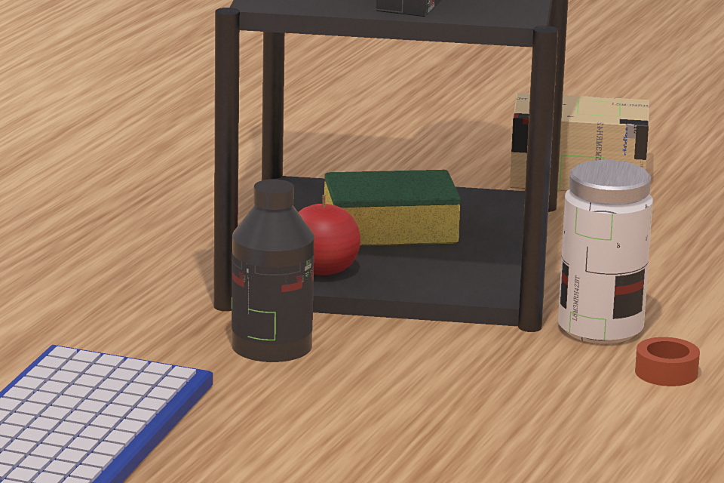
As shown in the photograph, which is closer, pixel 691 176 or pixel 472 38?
pixel 472 38

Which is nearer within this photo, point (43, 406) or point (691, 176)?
point (43, 406)

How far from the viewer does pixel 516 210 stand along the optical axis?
228.5 cm

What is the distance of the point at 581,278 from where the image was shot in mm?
2050

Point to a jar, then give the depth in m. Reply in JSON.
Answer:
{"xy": [605, 251], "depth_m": 2.035}

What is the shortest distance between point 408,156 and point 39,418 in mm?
651

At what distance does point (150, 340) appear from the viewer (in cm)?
205.4

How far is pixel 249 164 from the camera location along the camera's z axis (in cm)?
241.5

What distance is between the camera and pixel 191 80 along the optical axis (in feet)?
8.620

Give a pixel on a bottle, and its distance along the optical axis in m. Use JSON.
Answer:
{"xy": [272, 278], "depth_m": 1.997}

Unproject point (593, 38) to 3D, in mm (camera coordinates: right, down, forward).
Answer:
(239, -209, 2783)

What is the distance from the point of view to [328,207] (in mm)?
2131

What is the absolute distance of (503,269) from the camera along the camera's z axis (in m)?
2.164

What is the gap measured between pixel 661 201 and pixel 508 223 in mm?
171

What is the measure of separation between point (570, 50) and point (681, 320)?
67.9 cm

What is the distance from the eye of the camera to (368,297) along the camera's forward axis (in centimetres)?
210.5

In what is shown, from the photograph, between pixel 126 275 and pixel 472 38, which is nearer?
pixel 472 38

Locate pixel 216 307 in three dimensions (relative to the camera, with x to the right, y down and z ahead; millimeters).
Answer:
(-115, 52, 2112)

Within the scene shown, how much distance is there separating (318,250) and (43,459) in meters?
0.366
